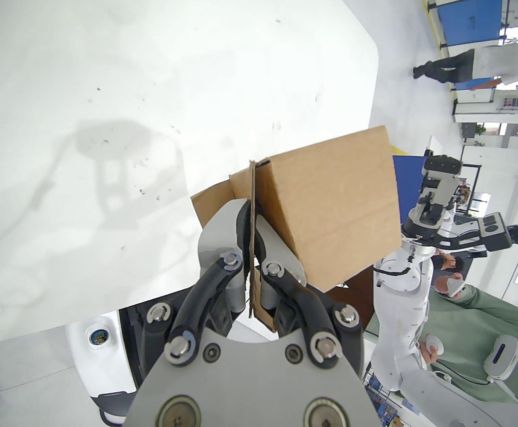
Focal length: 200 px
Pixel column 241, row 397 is 247 millimeters above the table.
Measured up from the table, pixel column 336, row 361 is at 258 millimeters.
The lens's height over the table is 272 millimeters.
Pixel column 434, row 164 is 216 millimeters above the table.
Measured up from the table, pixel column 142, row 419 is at 235 millimeters.
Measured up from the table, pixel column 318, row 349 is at 253 millimeters.
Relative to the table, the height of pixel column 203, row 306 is 216 millimeters.
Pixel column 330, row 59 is 0 millimeters above the table.
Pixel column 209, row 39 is 0 millimeters above the table.
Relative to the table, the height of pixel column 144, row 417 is 235 millimeters.
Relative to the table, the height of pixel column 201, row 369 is 234 millimeters.
